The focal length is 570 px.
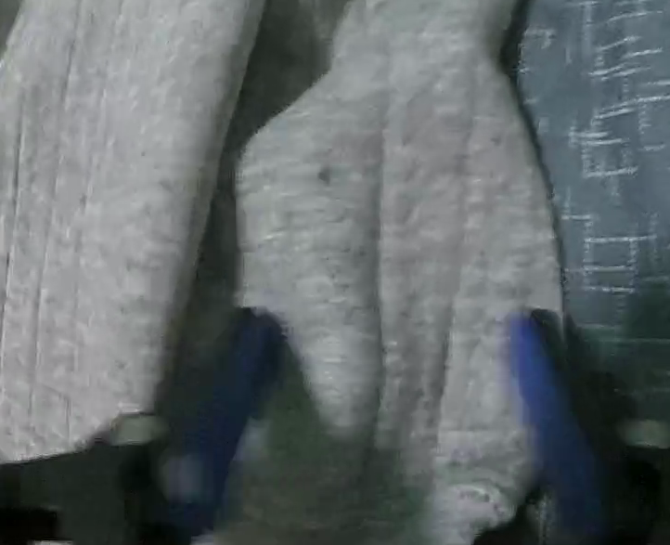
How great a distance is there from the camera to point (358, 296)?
118mm

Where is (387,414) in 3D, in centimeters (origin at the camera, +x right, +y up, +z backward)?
(1.1, -3.0, -11.8)

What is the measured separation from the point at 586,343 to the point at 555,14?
8.4cm

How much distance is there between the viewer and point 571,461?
7.6 cm

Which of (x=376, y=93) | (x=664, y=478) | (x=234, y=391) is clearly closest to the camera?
(x=664, y=478)

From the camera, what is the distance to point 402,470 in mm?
119

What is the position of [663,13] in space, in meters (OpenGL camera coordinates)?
(0.084, 0.064, -0.117)

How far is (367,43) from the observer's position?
0.128 m

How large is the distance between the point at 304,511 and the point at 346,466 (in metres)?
0.015

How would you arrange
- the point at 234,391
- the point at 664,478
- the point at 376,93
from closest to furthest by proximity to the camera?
1. the point at 664,478
2. the point at 234,391
3. the point at 376,93

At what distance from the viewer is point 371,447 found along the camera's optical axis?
0.118 m

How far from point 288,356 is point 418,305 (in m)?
0.030

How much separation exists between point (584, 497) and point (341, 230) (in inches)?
2.86

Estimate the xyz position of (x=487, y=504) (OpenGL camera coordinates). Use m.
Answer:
(0.030, -0.049, -0.110)

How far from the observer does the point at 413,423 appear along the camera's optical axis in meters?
0.118

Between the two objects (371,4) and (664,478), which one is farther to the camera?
(371,4)

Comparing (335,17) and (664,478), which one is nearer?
(664,478)

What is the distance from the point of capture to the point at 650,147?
117 mm

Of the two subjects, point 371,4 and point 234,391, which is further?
point 371,4

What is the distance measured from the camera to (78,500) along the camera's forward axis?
0.067m

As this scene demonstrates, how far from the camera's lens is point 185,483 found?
0.245 ft

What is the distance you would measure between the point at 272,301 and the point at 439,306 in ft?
0.118

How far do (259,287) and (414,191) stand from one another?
0.040m
